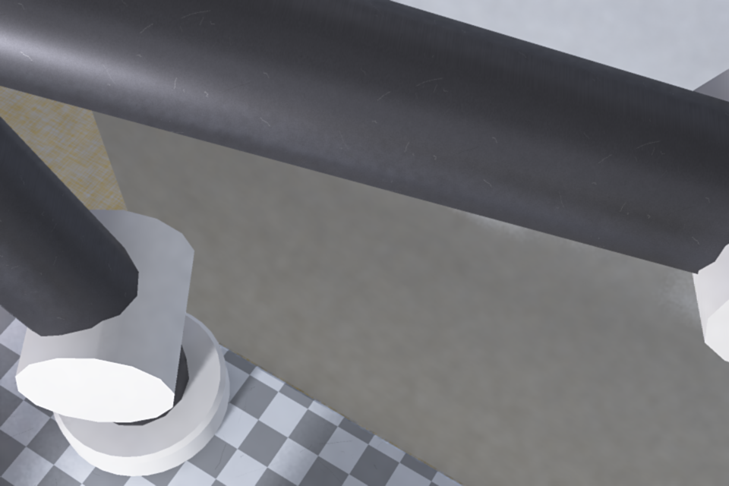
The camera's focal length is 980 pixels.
The depth of the spot at pixel (446, 20) is 42.7 centimeters.
As far as I can tell, the spot at pixel (189, 265) is 71.7 centimeters from the camera.
Measured point to point, the spot at pixel (189, 265) and the spot at pixel (587, 443) are 80.9 centimeters apart.
Measured in 3D, the distance from the spot at pixel (418, 402) to the spot at pixel (55, 418) is 87.2 centimeters.
